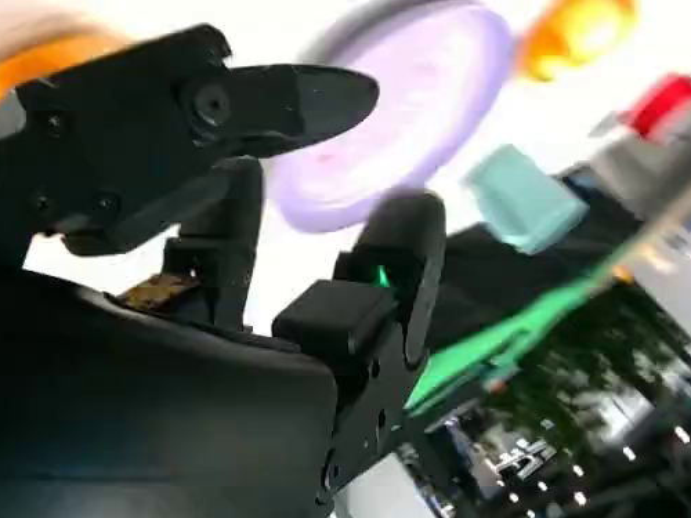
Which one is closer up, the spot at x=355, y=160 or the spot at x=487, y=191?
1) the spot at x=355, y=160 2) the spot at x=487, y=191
1

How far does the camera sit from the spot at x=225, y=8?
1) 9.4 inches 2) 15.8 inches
1

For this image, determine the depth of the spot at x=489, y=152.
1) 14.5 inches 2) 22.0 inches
2

